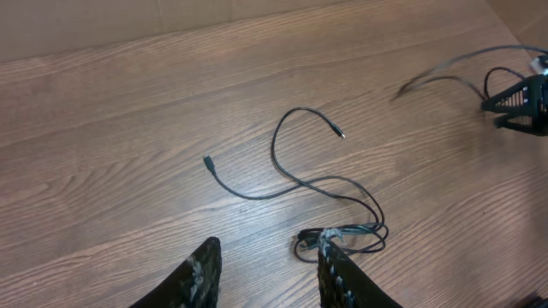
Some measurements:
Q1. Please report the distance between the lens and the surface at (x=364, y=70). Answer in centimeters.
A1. 63.2

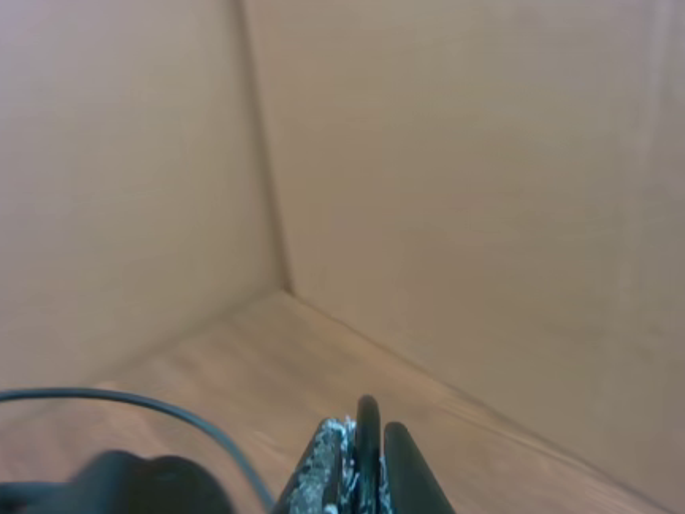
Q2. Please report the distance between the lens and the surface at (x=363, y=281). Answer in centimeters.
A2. 89.3

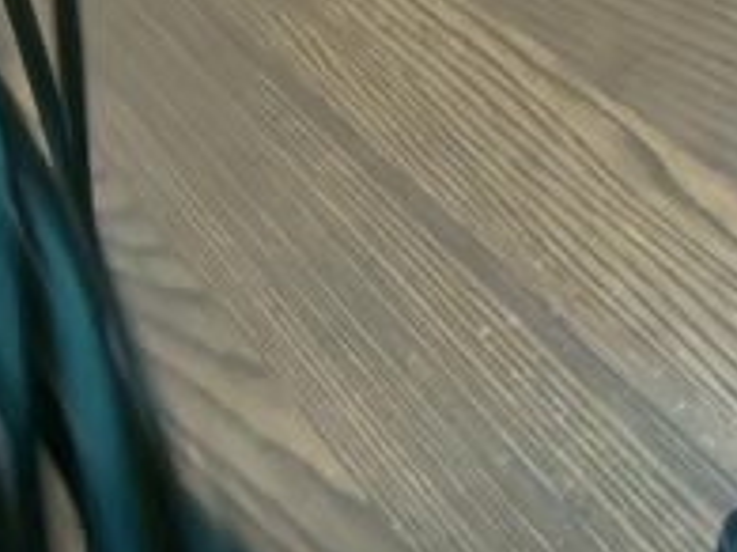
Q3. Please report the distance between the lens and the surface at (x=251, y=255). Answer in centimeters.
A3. 50.5

